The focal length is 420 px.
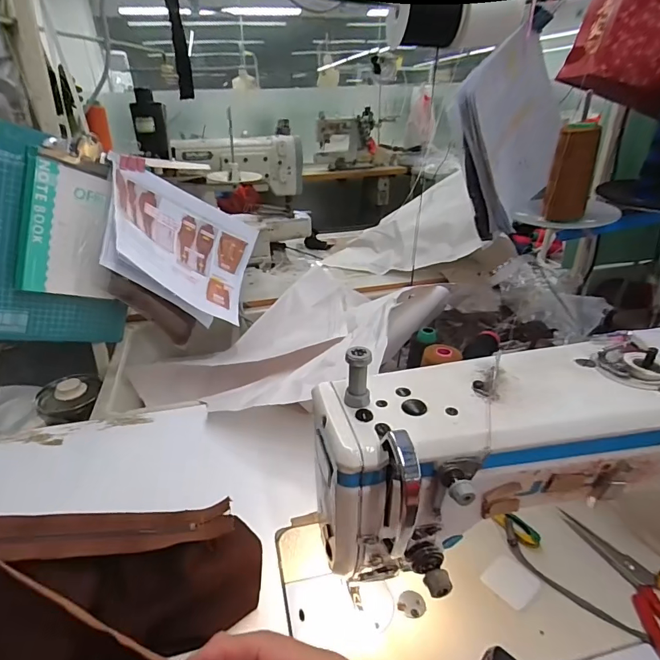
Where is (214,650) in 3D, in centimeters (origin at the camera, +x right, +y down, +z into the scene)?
(-6.6, 18.2, 22.7)

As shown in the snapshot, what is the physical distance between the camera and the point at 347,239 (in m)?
1.436

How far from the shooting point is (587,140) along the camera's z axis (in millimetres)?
525

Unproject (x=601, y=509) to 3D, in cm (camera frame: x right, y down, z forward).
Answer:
(29.4, 19.5, 46.0)

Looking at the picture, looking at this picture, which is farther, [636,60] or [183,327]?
[183,327]

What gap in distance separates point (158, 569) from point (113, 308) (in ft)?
1.660

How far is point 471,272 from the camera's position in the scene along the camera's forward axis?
3.626 feet

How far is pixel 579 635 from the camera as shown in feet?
1.160

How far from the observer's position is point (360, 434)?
0.263 meters

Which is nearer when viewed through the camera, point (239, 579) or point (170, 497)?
point (239, 579)

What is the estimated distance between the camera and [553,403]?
11.46 inches

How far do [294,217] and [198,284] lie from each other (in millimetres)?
627

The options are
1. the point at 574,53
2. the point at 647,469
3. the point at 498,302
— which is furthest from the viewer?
the point at 498,302

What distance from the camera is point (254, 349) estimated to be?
0.807m

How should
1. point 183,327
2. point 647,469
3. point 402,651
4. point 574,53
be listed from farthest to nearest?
1. point 183,327
2. point 574,53
3. point 402,651
4. point 647,469

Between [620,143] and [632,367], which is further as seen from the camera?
[620,143]

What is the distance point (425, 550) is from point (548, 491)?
0.094 meters

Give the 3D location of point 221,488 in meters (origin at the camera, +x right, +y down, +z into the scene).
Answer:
(-0.138, 0.200, 0.513)

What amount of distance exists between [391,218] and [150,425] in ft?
3.183

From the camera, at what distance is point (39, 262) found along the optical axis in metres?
0.613

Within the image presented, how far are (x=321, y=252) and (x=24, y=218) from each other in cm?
87.2

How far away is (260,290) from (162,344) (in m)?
0.283

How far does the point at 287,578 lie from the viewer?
0.400 metres
